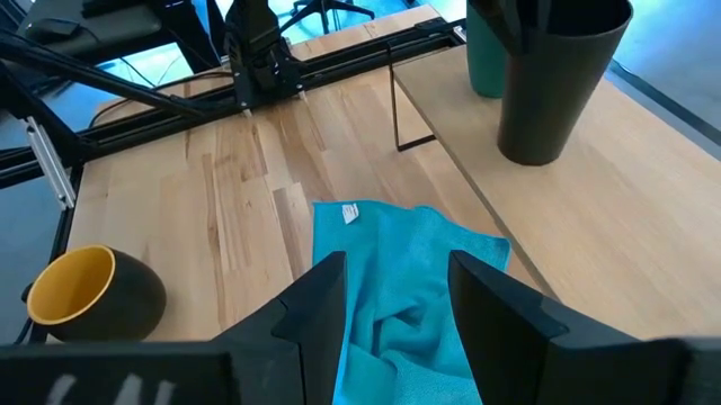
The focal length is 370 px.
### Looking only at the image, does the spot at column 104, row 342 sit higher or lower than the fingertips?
lower

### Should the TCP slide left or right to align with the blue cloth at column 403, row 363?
right

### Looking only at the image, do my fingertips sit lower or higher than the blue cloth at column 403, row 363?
higher

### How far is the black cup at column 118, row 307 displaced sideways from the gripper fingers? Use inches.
10.7 inches left

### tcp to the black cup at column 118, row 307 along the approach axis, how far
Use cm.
~22.0 centimetres

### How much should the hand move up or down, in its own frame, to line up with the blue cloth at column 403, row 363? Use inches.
8.4 inches down

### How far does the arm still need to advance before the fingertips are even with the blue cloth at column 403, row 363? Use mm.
~182 millimetres

